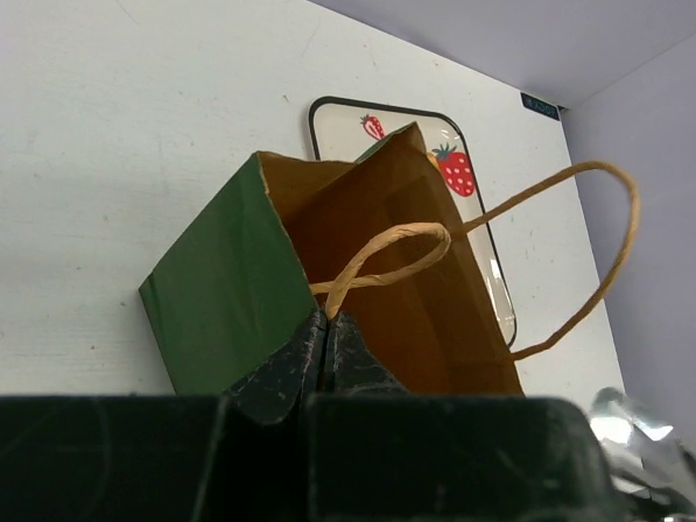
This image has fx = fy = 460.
Which is the more distant of the tray at <334, 114> and the point at <389, 268>? Reply in plain English.
=> Of the tray at <334, 114> and the point at <389, 268>, the more remote from the camera is the tray at <334, 114>.
Report the point-to-point distance between the bag at <217, 295> and the tray at <334, 114>. Reply in plain English.
=> The estimated distance from the tray at <334, 114> to the bag at <217, 295> is 38.1 cm.
Is the camera closer to the point at <360, 54> than to the point at <405, 198>?
=> no
Find the depth of the bag at <217, 295>. Reply in plain English.
=> The depth of the bag at <217, 295> is 26.9 cm.
Tell me how far into the scene the point at <462, 196> sits, measured from the camera. Reply in plain English.
=> In this image, the depth of the point at <462, 196> is roughly 66.4 cm.
Measure how far the point at <360, 54> and the point at <42, 287> are from each other. Reply in plain English.
=> A straight line from the point at <360, 54> to the point at <42, 287> would be 49.7 cm long.
If I drew a straight line from the point at <389, 268> to the point at <398, 315>, how long would it be? Reply in plain English.
=> In the real scene, the point at <389, 268> and the point at <398, 315> are separated by 3.3 cm, point to point.
Depth estimate for the point at <42, 287>, please. Reply in plain English.
=> In camera coordinates, the point at <42, 287> has a depth of 37.3 cm.
